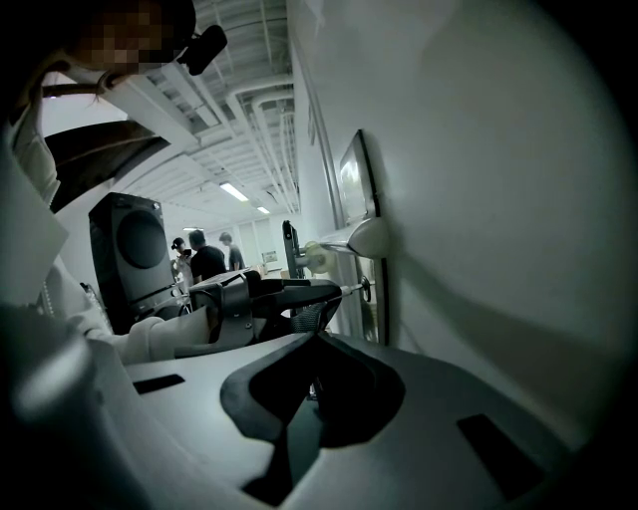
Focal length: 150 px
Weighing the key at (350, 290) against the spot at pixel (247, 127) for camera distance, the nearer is the key at (350, 290).
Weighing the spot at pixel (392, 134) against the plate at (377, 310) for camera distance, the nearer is the spot at pixel (392, 134).
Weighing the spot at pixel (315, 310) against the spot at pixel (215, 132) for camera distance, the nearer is the spot at pixel (315, 310).
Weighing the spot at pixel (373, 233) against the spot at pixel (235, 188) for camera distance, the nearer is the spot at pixel (373, 233).
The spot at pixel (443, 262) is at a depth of 9.0 centimetres.
